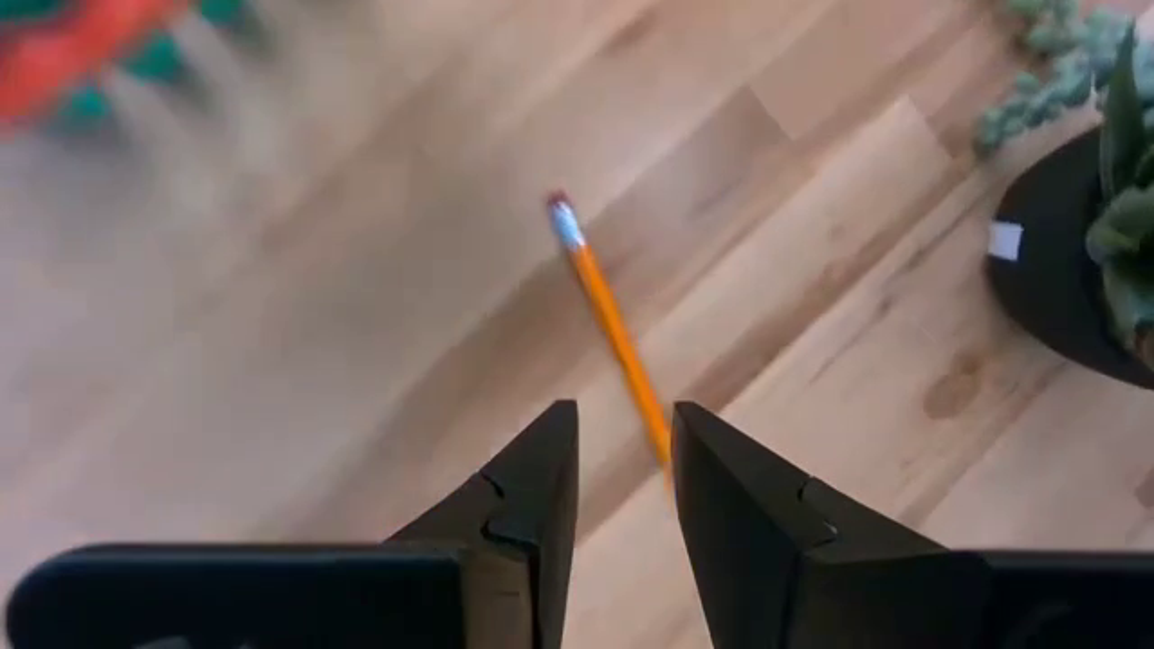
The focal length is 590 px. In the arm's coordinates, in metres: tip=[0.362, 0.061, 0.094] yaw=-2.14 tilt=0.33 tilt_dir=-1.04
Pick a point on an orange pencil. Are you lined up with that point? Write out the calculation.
Orange pencil: pixel (612, 329)
Going straight down, the gripper lands at: (562, 365)
Error right in the image ≈ 0.018 m
Error up in the image ≈ 0.014 m
Image right, in the arm's axes = (cos(yaw), sin(yaw)) = (cos(-2.14), sin(-2.14)) = (-0.539, -0.842)
Image up, in the arm's axes = (-sin(yaw), cos(yaw)) = (0.842, -0.539)
Move = error right × image right + error up × image up = 0.018 × (-0.539, -0.842) + 0.014 × (0.842, -0.539) = (0.002, -0.023) m
Goal = tip + move = (0.362, 0.061) + (0.002, -0.023) = (0.364, 0.038) m
Distance to move = √(0.002² + (-0.023)²) = 0.023 m
Lined up (within 0.02 m)? 0.023 ≥ 0.02, so no
